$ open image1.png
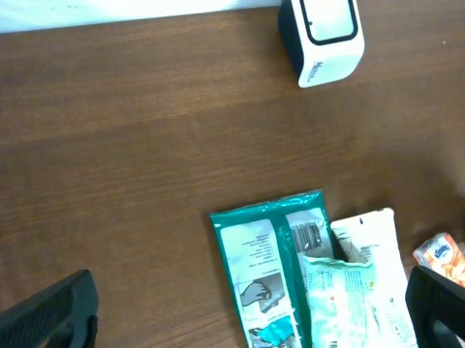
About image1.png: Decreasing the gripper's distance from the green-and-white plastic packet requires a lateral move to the right.
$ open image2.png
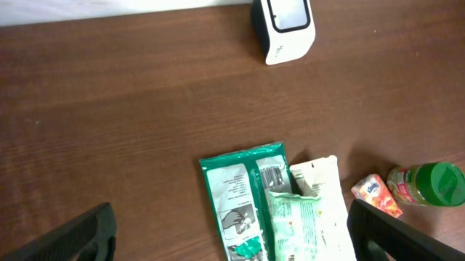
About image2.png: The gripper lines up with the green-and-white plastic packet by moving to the right.
